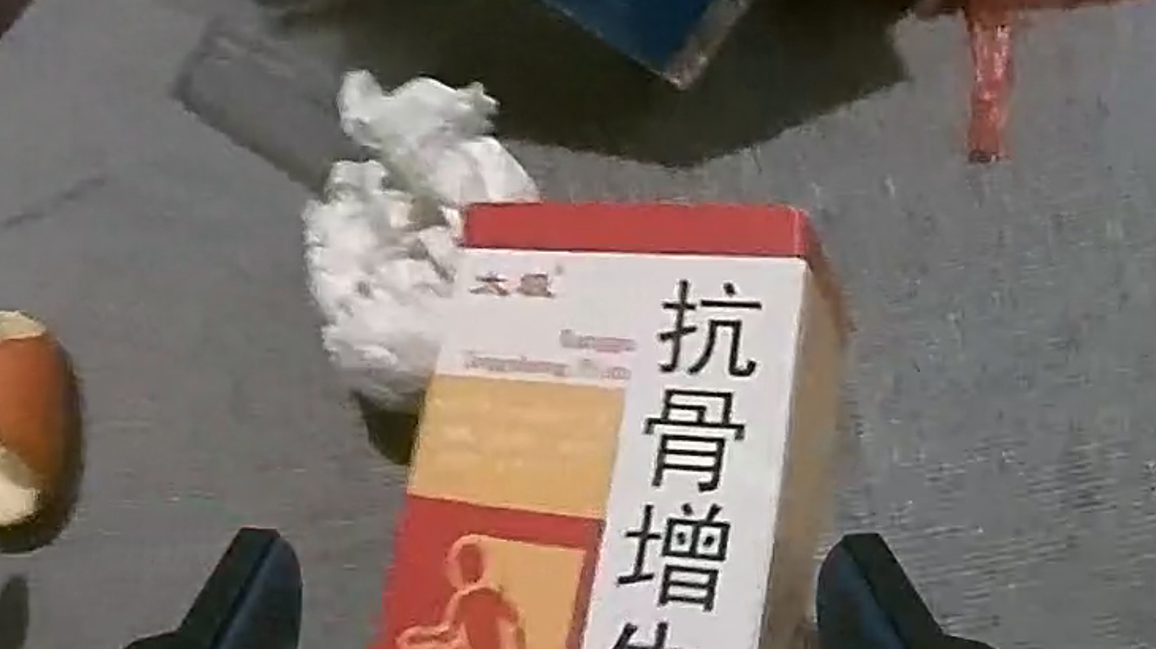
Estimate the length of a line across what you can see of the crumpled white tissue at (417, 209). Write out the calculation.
Real size: about 5.3 cm
Edge pixels: (365, 399), (452, 88)
Size in pixels = sqrt((452 - 365)^2 + (399 - 88)^2) = 323 px
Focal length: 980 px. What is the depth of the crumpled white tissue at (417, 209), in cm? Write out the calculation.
Depth = focal length * real size / size in pixels = 980 * 5.3 / 323 = 16.1 cm
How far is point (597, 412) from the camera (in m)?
0.117
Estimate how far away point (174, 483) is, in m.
0.187
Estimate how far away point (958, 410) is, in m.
0.143
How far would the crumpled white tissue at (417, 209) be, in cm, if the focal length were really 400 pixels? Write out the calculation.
Depth = focal length * real size / size in pixels = 400 * 5.3 / 323 = 6.6 cm
